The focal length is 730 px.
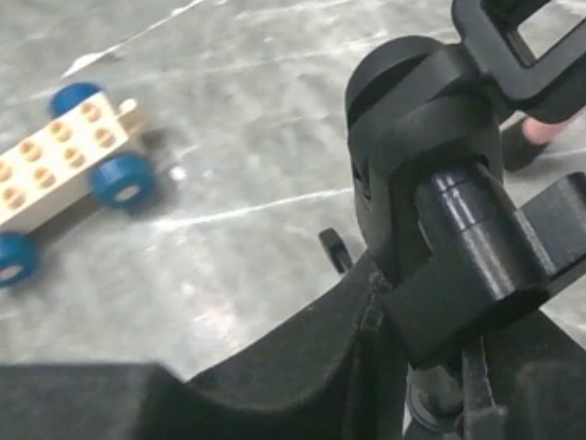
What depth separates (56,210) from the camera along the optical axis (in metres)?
0.378

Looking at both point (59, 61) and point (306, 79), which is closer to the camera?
point (306, 79)

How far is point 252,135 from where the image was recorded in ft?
1.225

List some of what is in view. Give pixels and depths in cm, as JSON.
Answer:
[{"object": "shock-mount stand", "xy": [477, 246], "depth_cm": 9.6}]

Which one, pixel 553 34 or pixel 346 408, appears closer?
pixel 346 408

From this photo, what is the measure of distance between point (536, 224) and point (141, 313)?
287 mm

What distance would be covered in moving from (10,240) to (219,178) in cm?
9.5

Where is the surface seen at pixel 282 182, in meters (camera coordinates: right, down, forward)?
(-0.004, -0.019, 0.362)

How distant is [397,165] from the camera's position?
0.345ft

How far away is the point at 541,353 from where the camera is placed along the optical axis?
83 millimetres

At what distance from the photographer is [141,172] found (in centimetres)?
36.3

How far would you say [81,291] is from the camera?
378 mm

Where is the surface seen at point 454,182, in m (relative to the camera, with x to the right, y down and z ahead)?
(0.023, -0.005, 0.103)

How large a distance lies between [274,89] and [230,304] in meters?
0.108

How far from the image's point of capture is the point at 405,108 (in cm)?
11.0

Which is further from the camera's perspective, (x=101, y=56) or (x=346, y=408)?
(x=101, y=56)

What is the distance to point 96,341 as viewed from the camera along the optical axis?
36.8cm

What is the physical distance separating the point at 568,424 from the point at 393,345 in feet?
0.249
